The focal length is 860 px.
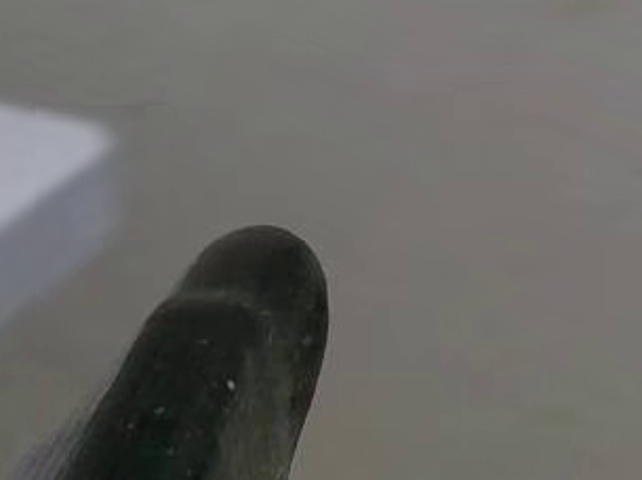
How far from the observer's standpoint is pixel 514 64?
1.454 feet

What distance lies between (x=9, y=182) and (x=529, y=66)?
25.5cm

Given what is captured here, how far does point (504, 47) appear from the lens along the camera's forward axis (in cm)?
44.1

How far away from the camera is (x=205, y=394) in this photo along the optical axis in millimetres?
69

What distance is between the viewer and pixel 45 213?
0.374 m

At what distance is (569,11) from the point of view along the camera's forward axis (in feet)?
1.387

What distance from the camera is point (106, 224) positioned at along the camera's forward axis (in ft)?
1.346

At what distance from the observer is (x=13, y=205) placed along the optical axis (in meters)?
0.366

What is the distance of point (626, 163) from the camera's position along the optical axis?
0.450 metres

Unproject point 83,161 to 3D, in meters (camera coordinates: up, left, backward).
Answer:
(0.036, 0.105, -0.402)

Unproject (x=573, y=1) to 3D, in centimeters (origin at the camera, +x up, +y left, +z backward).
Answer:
(12.2, -12.8, -42.0)

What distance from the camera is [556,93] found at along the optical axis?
44.4 centimetres

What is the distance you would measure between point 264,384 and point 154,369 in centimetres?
1.0

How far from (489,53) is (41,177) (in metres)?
0.227

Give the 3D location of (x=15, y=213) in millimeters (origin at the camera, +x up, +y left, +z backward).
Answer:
(11, 119, -361)
